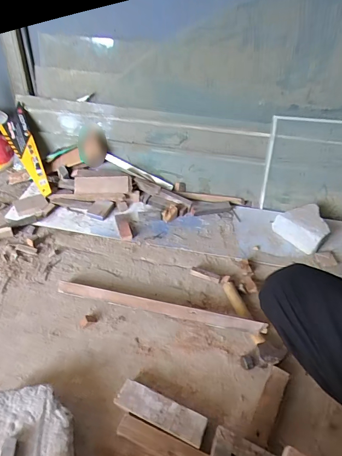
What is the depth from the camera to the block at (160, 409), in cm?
63.2
